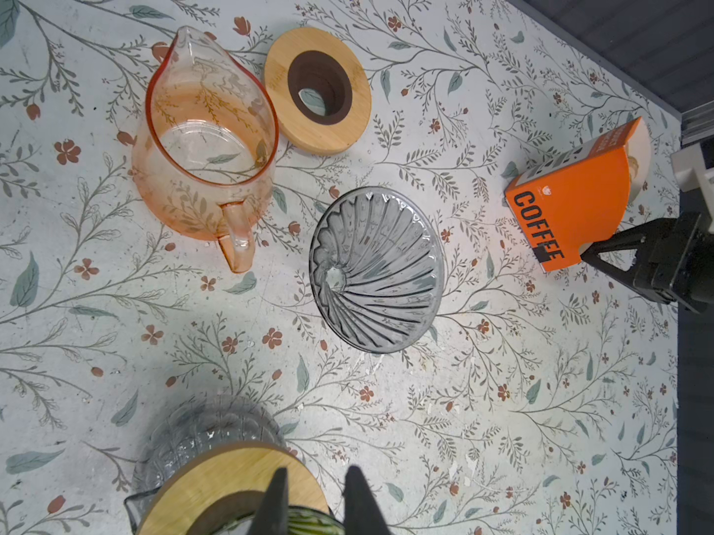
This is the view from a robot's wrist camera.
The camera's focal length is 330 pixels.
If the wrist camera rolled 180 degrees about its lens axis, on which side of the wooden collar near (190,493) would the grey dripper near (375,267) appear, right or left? Left.
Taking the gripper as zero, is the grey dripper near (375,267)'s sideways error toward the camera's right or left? Right.
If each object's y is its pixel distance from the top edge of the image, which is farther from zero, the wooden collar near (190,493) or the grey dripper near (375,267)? The wooden collar.
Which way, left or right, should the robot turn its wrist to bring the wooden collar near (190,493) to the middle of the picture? Left.
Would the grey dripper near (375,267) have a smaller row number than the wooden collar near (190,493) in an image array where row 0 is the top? Yes.
